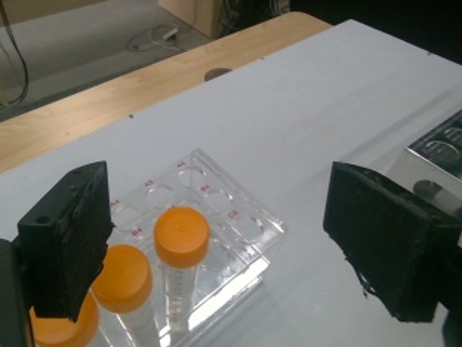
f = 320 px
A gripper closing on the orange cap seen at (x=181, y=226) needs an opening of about 1.9 centimetres.
